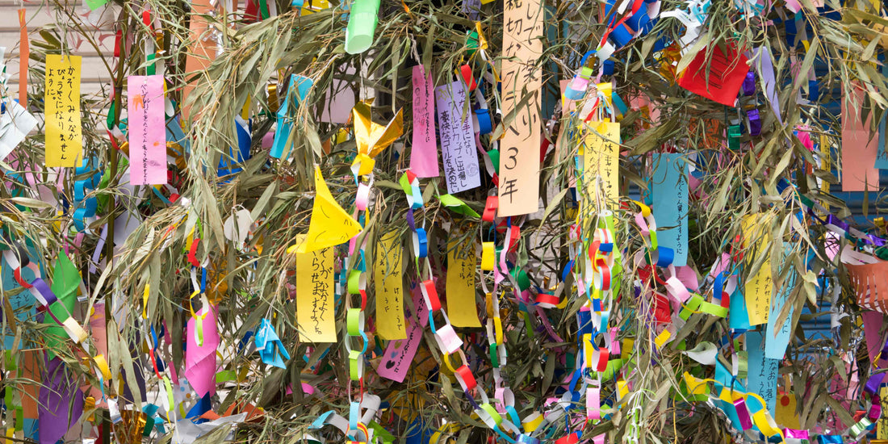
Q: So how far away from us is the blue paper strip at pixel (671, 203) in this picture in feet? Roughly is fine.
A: Around 5 feet.
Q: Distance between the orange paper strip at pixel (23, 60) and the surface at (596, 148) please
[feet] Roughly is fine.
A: Around 3 feet.
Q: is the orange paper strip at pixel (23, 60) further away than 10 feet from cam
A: No.
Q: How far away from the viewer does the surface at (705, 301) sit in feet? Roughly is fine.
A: Around 5 feet.
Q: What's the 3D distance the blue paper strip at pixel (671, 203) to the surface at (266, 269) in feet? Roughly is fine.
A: Around 2 feet.
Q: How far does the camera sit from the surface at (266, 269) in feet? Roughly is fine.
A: Around 5 feet.
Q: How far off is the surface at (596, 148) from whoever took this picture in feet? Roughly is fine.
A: Around 5 feet.
